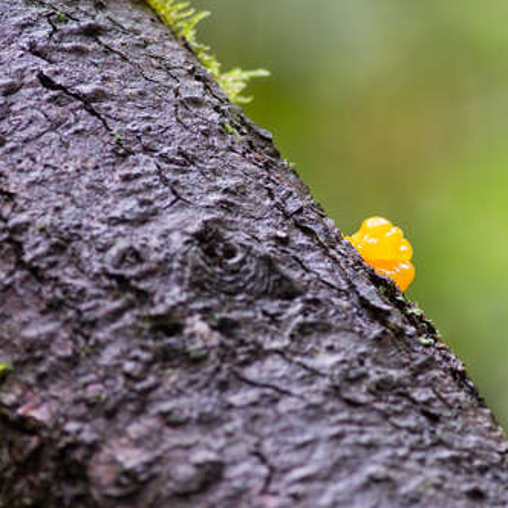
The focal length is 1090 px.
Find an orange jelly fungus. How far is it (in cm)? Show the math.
Location: (384, 250)
Edge pixels: (363, 221), (410, 282)
Size in pixels = √((410 - 363)² + (282 - 221)²) = 77 px
Physical size ≈ 1.8 cm
Depth = focal length × physical size / size in pixels = 1090 × 1.8 / 77 = 25.5 cm
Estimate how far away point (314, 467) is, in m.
0.17
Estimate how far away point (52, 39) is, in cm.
21.2
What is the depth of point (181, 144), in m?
0.20
